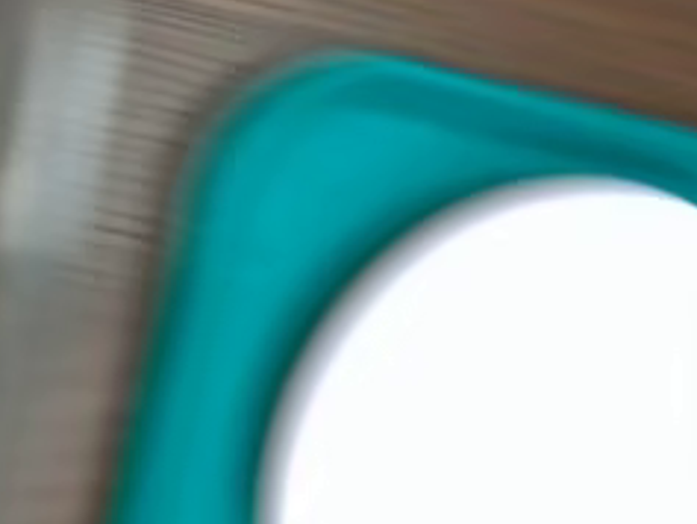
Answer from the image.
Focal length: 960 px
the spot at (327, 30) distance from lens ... 273 millimetres.
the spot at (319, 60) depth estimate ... 273 millimetres.
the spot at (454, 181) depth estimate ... 295 millimetres.
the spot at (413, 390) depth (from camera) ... 292 millimetres.
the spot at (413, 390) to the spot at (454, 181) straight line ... 63 millimetres.
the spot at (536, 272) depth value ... 303 millimetres.
